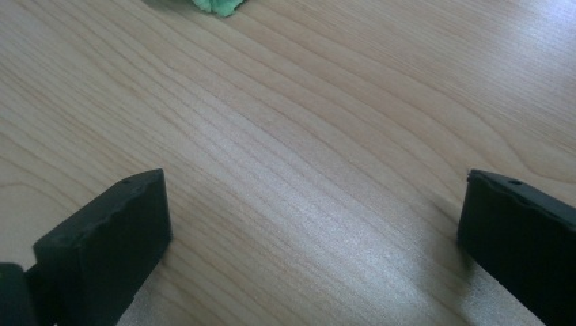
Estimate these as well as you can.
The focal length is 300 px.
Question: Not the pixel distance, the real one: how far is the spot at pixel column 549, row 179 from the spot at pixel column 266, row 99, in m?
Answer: 0.108 meters.

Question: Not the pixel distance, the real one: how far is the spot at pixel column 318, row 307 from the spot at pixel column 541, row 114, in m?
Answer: 0.115 meters.

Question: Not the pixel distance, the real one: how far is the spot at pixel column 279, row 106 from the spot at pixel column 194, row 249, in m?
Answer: 0.062 meters.

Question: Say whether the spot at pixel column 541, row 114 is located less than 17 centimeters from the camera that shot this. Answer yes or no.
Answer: Yes.

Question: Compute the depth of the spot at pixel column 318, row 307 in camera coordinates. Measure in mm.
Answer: 87 millimeters.

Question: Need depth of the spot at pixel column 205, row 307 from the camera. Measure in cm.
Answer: 8.7 centimeters.

